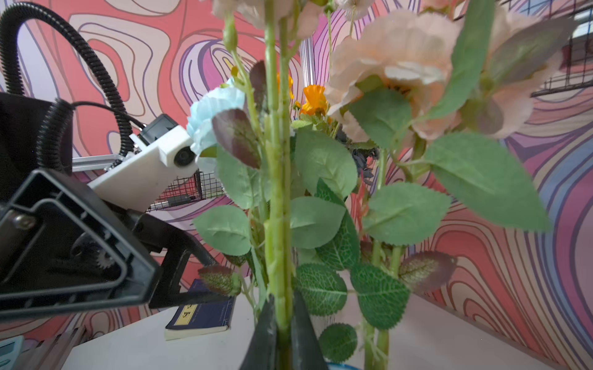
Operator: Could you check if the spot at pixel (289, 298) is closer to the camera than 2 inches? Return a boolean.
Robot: False
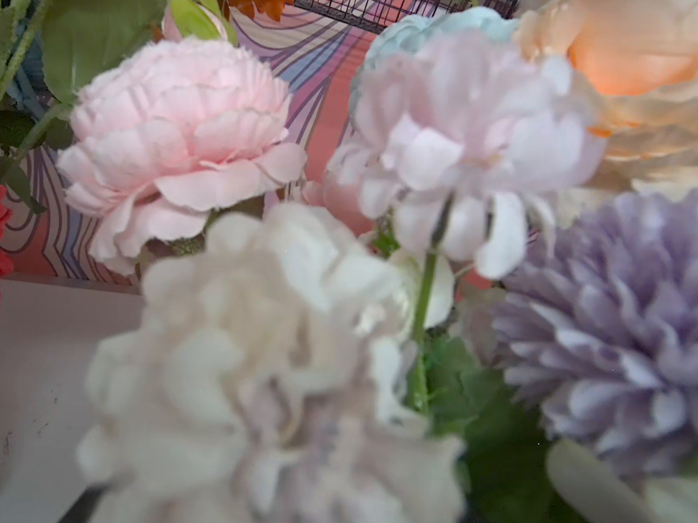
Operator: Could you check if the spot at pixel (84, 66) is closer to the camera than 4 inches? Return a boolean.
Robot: False
